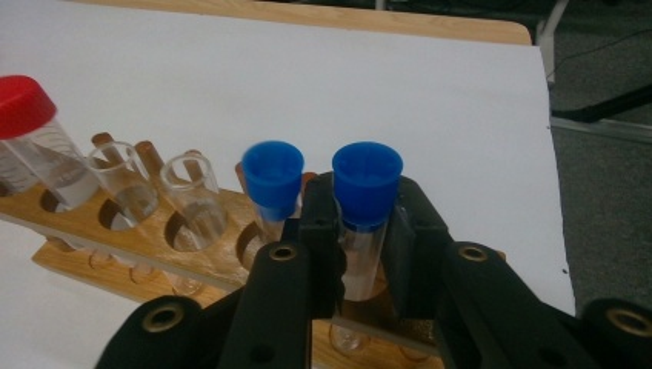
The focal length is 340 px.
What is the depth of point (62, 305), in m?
0.194
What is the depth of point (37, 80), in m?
0.356
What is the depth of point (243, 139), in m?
0.276
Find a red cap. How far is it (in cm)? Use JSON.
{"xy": [28, 109], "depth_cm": 10.1}
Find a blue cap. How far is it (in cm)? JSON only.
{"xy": [272, 160], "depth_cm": 7.6}
